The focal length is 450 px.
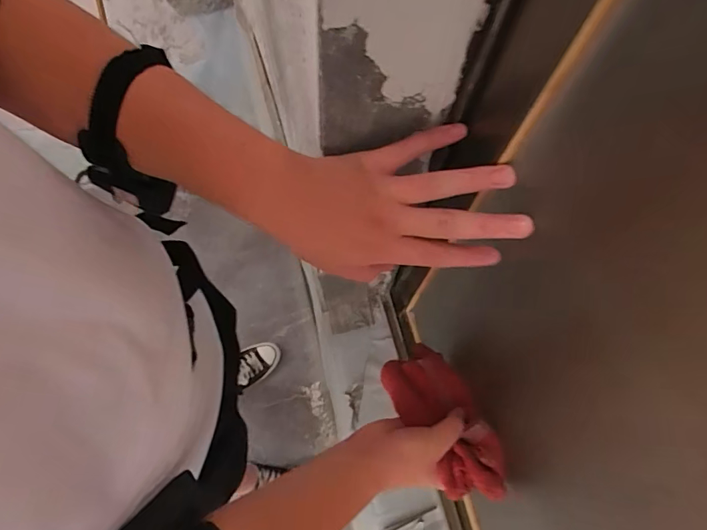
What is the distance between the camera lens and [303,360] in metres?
1.557

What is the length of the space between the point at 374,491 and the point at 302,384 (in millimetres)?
1106

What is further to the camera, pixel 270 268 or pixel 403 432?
pixel 270 268

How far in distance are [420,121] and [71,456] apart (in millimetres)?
335

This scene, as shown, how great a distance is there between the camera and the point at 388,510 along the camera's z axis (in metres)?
0.711

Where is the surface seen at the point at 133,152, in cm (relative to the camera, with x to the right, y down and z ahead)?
(-16.5, -8.4, 33.0)

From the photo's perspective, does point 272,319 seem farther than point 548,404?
Yes

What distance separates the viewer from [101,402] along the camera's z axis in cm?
28.4

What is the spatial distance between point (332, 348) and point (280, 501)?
3.672 ft

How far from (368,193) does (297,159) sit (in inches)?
2.33

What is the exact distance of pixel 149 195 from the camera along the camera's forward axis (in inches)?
15.13

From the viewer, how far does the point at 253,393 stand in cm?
152.8

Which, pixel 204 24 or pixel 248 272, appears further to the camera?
pixel 248 272

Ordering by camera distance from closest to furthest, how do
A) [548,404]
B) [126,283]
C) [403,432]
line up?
[126,283], [403,432], [548,404]

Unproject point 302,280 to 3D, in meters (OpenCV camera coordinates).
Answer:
(-0.186, 0.057, 1.629)

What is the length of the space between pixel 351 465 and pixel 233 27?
54.73 inches

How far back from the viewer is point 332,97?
31.5 cm

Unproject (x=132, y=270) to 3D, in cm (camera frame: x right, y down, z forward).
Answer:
(-17.4, 0.4, 34.8)

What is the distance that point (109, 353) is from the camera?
0.295 metres

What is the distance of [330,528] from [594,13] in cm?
43.6

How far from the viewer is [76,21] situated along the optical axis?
0.321 metres

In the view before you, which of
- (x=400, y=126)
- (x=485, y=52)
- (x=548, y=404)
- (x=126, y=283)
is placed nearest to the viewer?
(x=485, y=52)

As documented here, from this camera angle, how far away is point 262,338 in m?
1.587
